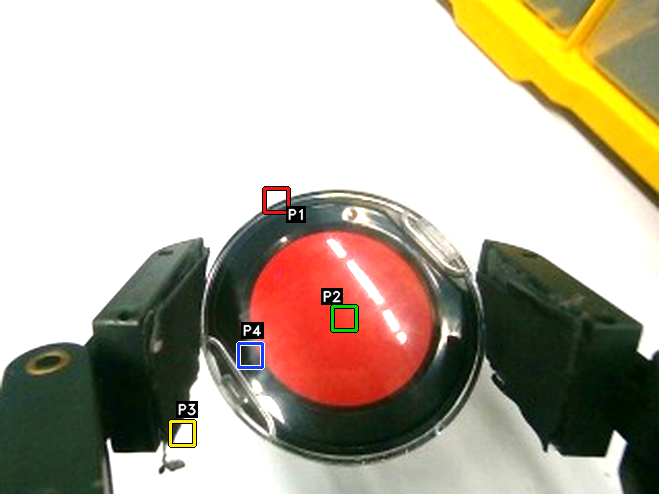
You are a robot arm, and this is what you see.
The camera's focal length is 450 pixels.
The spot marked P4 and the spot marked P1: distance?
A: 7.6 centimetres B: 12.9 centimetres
B
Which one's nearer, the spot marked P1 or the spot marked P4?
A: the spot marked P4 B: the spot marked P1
A
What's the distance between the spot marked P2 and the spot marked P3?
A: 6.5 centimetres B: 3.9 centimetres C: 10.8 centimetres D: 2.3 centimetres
C
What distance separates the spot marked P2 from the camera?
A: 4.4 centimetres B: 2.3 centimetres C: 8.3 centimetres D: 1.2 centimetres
C
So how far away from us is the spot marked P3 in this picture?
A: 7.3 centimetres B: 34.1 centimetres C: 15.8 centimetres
C
